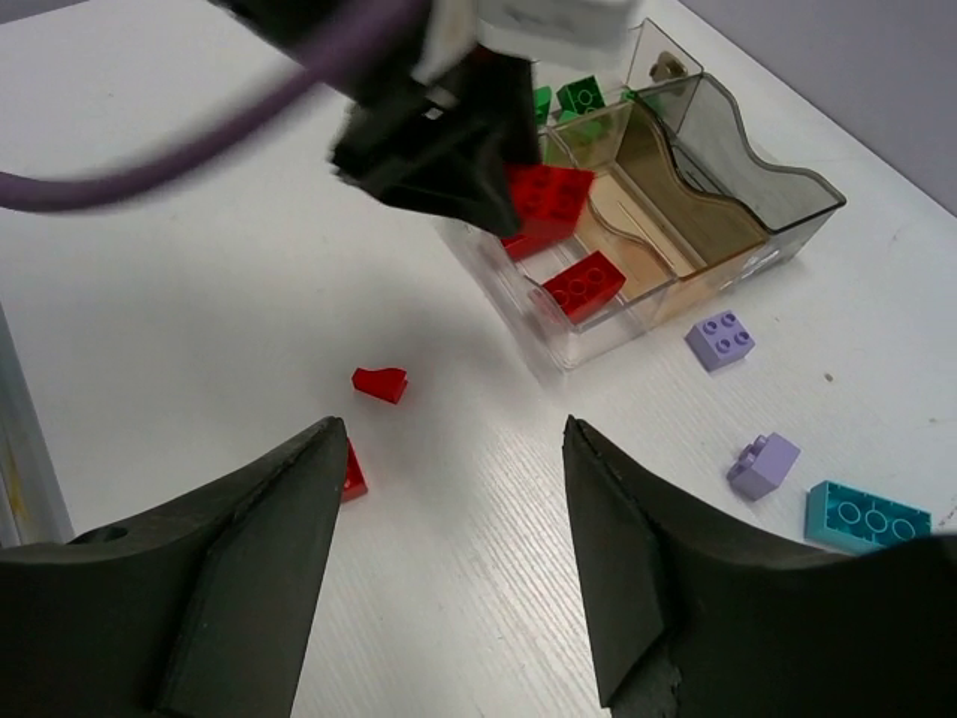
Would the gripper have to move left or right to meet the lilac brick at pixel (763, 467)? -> Right, judging by the image.
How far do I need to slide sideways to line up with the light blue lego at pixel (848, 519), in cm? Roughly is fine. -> Maybe 23 cm to the right.
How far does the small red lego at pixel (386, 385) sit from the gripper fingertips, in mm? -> approx 245 mm
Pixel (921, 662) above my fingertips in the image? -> No.
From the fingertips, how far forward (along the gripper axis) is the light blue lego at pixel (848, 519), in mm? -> About 72 mm.
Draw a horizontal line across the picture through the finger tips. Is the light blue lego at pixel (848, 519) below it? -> Yes.
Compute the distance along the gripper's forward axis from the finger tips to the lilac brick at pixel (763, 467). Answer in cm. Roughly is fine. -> Something like 10 cm.
